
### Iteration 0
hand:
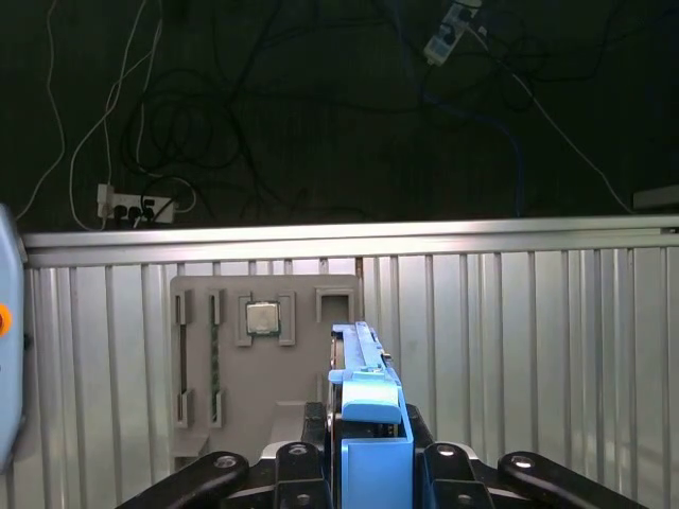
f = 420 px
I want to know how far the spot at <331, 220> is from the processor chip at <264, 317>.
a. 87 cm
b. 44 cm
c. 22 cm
a. 87 cm
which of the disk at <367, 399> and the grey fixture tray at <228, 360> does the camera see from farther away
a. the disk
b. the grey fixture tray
b. the grey fixture tray
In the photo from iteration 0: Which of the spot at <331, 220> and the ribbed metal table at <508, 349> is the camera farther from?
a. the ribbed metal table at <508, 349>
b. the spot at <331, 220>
b. the spot at <331, 220>
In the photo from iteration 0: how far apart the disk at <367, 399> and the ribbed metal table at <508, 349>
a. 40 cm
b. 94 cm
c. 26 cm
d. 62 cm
a. 40 cm

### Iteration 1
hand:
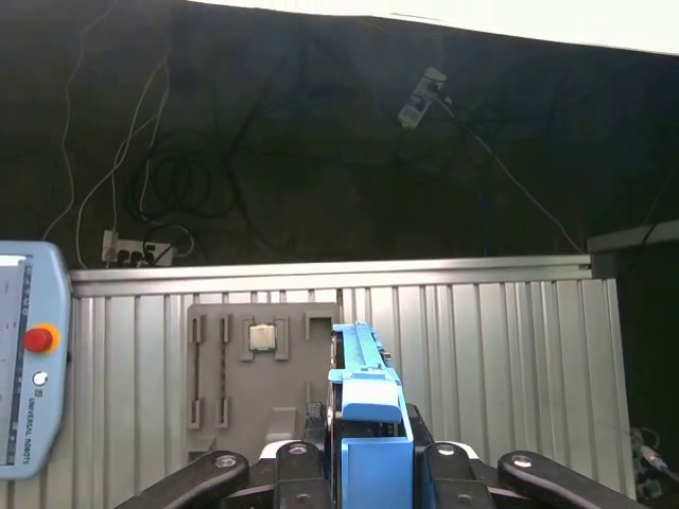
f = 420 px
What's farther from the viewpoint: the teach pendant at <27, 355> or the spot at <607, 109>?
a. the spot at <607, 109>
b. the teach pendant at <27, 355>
a. the spot at <607, 109>
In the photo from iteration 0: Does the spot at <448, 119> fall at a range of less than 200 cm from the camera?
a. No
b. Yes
b. Yes

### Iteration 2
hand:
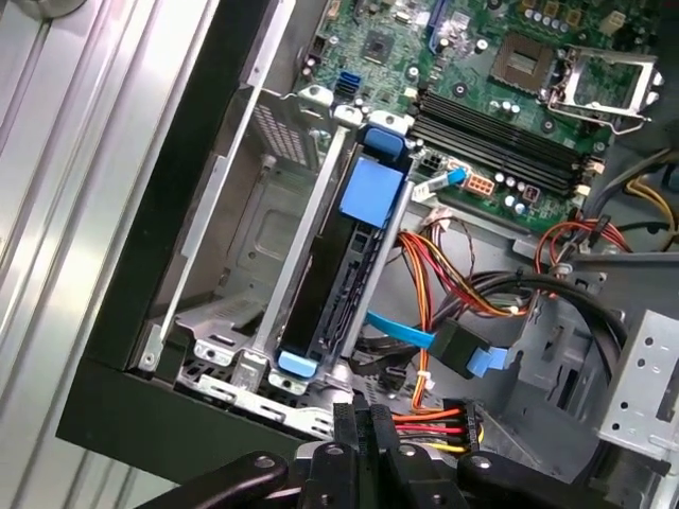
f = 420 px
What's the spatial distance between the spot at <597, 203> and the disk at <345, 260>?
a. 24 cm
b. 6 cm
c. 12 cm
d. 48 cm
a. 24 cm

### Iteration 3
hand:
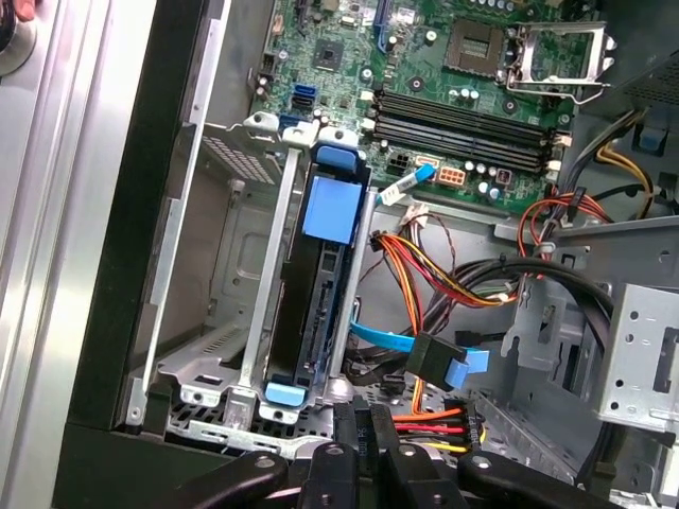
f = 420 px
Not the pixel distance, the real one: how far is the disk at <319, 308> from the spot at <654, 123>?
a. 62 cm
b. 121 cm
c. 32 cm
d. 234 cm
c. 32 cm
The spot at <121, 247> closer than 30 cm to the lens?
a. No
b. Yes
b. Yes
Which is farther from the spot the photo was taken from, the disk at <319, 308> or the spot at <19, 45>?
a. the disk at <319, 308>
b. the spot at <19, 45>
b. the spot at <19, 45>

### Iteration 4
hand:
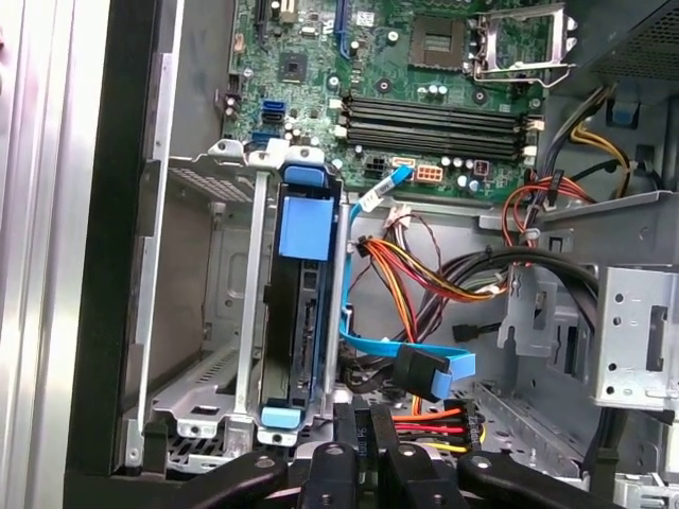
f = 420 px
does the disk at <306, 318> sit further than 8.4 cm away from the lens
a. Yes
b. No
a. Yes
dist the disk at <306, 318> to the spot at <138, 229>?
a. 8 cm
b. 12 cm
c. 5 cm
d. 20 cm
a. 8 cm
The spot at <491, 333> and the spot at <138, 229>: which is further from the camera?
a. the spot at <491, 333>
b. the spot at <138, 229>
a. the spot at <491, 333>

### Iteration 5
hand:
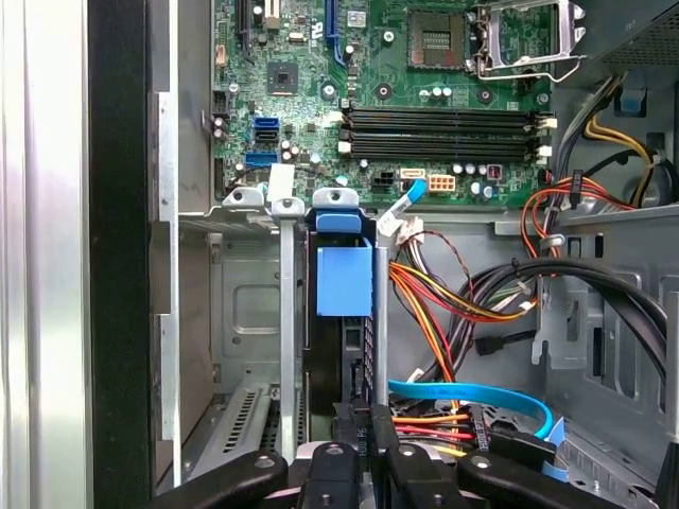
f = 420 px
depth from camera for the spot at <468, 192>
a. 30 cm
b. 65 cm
a. 30 cm
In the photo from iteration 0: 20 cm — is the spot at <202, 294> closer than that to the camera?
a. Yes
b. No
b. No
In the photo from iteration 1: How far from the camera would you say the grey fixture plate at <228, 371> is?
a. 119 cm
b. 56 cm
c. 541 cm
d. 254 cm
b. 56 cm
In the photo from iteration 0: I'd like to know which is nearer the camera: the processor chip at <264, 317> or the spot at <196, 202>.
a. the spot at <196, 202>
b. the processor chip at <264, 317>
b. the processor chip at <264, 317>
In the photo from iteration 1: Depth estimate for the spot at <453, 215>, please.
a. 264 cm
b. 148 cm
b. 148 cm
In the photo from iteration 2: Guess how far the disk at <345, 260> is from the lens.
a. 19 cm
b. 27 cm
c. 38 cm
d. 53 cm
a. 19 cm
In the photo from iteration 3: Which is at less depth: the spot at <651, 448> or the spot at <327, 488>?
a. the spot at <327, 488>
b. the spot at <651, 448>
a. the spot at <327, 488>
